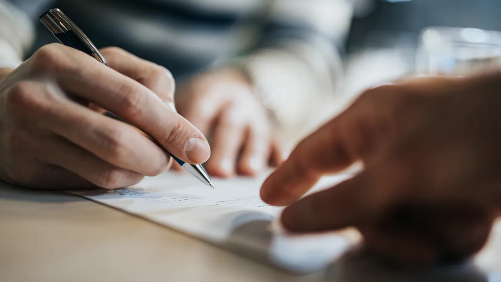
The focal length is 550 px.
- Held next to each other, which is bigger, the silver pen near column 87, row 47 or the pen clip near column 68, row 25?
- The silver pen.
